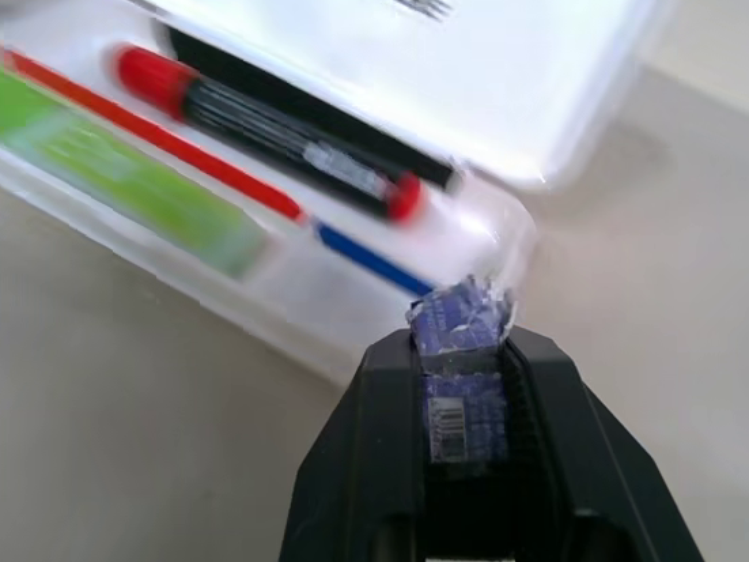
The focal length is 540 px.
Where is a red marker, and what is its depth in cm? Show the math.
Location: (377, 185)
Edges: (116, 62), (420, 206)
Span in the image = √((420 − 116)² + (206 − 62)²) = 336 px
True span ≈ 12.5 cm
Depth = focal length × true span / span in the image = 540 × 12.5 / 336 = 20.1 cm
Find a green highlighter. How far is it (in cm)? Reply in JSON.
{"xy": [120, 181], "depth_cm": 17.5}
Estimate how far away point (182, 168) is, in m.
0.187
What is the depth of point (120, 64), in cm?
20.0
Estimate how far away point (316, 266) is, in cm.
18.3
